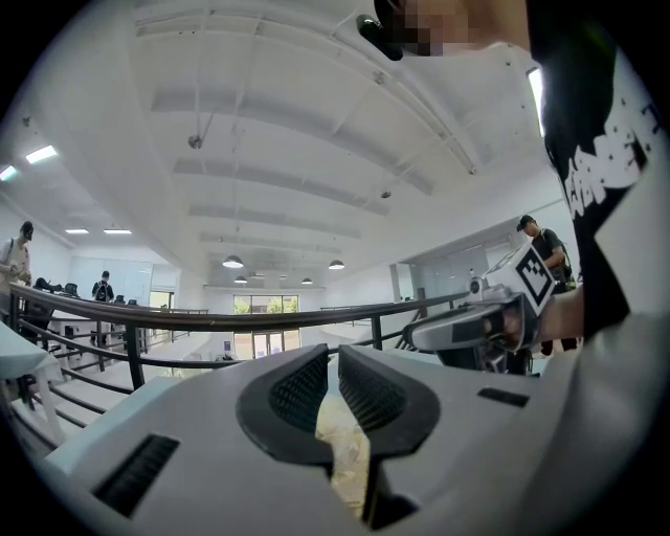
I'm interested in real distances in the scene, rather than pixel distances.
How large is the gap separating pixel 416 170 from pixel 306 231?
378.1 cm

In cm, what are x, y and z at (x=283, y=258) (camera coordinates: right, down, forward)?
(-214.6, -40.7, 646.4)

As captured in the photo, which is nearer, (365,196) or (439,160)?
(439,160)

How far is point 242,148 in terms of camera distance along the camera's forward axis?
7.304 ft

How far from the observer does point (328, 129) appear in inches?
82.12

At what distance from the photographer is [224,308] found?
17.614ft

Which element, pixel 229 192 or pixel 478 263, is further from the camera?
pixel 478 263

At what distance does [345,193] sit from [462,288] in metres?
4.662

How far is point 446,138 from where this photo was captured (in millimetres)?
1817

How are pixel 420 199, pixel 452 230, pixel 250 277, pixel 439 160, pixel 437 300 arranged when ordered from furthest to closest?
pixel 250 277
pixel 420 199
pixel 452 230
pixel 439 160
pixel 437 300

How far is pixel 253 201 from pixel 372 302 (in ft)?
16.206

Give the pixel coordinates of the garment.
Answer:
(344, 449)

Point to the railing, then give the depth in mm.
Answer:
(208, 320), 579 mm

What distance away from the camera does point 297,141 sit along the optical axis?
2314 mm

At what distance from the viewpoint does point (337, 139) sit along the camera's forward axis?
2.204m

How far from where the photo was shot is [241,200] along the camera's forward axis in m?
3.588

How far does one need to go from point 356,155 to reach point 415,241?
2.807 metres

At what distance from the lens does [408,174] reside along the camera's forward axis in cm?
301.0

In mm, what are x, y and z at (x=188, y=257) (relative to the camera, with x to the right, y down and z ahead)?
(-4589, -338, 3941)
